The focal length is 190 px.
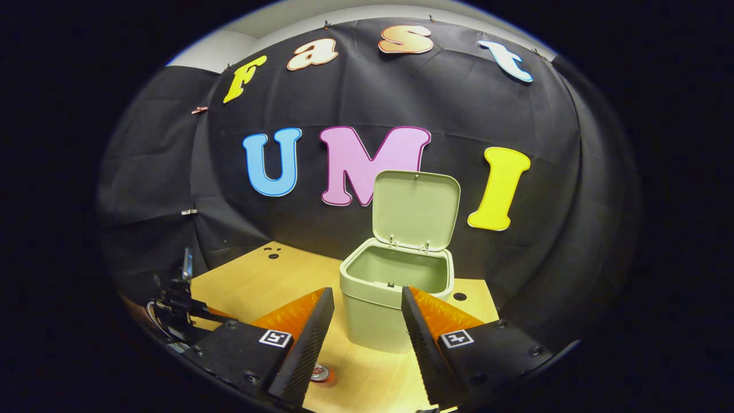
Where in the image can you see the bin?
[395, 287]

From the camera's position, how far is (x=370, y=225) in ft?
2.131

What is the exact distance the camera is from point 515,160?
1.315 feet

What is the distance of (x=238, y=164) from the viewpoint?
0.681 m

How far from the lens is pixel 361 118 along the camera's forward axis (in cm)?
51.5

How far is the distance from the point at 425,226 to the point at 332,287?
426 millimetres

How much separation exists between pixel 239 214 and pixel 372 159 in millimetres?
804

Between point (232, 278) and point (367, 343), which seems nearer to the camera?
point (367, 343)

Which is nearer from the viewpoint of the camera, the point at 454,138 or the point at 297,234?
the point at 454,138

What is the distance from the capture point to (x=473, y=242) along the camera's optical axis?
0.563 m

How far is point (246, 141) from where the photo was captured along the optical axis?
0.612 m

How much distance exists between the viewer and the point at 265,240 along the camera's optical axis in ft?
2.980

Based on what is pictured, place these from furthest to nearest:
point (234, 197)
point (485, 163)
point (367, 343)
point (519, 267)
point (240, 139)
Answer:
point (234, 197)
point (240, 139)
point (519, 267)
point (485, 163)
point (367, 343)

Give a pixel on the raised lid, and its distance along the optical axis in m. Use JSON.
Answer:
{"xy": [416, 209], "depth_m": 0.406}

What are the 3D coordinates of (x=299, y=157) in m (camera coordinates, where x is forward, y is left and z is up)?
(0.615, 0.250, 0.227)

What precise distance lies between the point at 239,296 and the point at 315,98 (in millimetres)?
826

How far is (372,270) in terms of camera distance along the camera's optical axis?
0.485 m

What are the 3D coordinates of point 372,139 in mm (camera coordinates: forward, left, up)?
(529, -14, 253)

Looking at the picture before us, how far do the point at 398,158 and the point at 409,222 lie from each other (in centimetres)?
23.2
